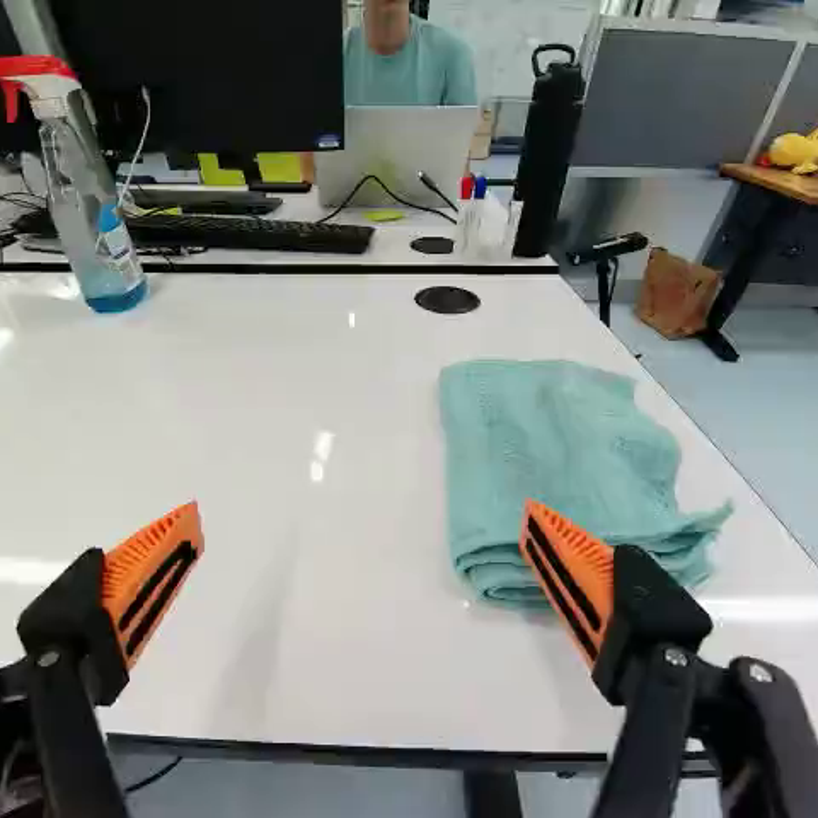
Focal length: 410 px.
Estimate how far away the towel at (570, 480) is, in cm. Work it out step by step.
True size ≈ 15.0 cm
Endpoints: (445, 490), (677, 473)
Size in the image = sqrt((677 - 445)^2 + (490 - 473)^2) = 233 px
Depth = focal length * true size / size in the image = 410 * 15.0 / 233 = 26.4 cm
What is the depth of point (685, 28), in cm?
125.0
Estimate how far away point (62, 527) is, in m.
0.28
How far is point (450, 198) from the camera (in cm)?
86.5
